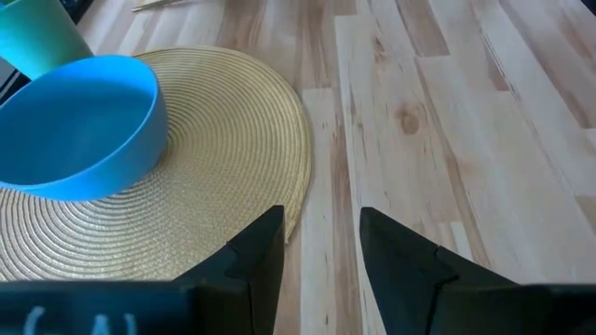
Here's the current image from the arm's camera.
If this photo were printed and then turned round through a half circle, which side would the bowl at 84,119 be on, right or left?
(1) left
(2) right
(2)
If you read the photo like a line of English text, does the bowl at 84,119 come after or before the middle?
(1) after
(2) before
(2)
